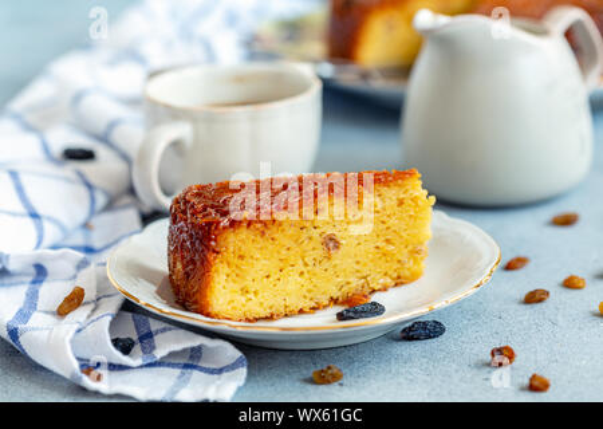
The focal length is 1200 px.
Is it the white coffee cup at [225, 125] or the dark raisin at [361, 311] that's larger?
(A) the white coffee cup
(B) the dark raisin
A
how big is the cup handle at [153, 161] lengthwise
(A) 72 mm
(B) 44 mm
B
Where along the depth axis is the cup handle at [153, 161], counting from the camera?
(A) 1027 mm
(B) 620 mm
B
